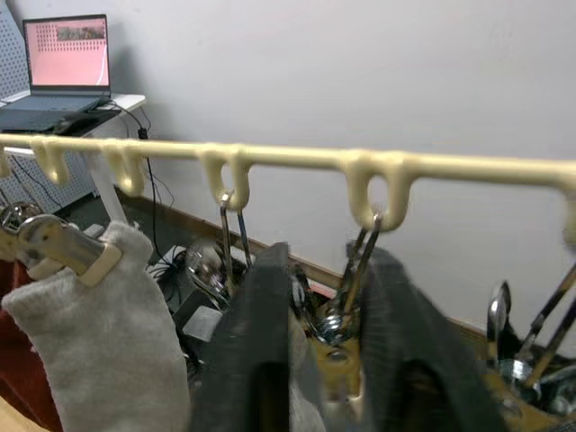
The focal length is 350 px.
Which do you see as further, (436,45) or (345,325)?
(436,45)

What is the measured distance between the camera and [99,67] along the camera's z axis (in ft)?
3.430

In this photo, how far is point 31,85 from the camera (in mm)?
1152

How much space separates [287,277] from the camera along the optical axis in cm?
7.6

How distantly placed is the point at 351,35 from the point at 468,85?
0.260 m

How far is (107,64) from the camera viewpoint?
103.8 cm

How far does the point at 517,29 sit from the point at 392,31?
0.216 meters

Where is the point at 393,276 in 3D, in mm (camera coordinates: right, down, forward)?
(23, 14, 79)

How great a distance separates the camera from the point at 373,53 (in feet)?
2.446

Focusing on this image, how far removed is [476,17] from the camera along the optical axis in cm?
62.4

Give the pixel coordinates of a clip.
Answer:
(346, 301)

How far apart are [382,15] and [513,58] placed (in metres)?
0.256

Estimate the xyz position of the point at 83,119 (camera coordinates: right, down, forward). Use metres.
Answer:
(-0.528, -0.241, 0.900)

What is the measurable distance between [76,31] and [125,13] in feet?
0.550

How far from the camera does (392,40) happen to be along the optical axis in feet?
2.344

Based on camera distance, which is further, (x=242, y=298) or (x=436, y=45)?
(x=436, y=45)

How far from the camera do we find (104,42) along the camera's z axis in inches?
40.42
